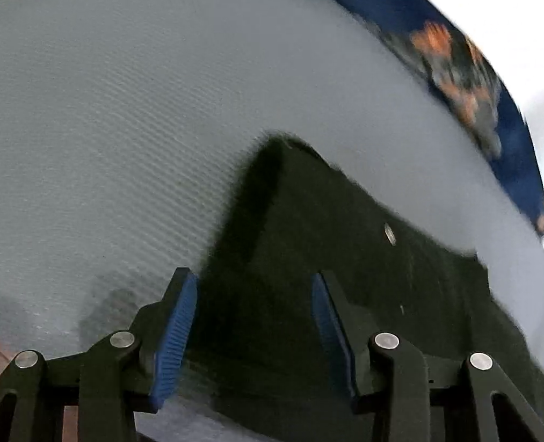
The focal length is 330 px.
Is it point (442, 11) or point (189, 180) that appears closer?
point (189, 180)

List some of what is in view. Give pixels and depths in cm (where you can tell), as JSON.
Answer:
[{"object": "grey textured mattress", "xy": [63, 128], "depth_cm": 15.5}, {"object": "blue flowered blanket", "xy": [428, 26], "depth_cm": 44.0}, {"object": "pants", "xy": [348, 284]}]

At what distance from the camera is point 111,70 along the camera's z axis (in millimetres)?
183

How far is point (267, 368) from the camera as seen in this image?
162 mm

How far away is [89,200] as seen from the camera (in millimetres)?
153

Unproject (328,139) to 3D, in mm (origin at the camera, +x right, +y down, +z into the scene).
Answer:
(50, -70, 277)

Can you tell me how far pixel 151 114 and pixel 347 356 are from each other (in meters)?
0.179

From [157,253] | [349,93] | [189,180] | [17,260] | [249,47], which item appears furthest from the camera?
[349,93]

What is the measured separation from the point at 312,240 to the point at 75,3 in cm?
25.3

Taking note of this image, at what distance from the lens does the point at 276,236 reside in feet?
0.625

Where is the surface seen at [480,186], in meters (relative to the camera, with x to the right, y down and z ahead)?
(0.357, -0.050, 0.480)

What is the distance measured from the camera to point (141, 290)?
0.504ft

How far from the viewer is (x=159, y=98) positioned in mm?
197

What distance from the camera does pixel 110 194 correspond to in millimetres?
160

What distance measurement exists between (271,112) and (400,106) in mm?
235

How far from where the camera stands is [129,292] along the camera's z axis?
150 mm

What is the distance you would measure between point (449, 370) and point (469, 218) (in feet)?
1.321

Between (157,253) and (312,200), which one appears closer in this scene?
(157,253)
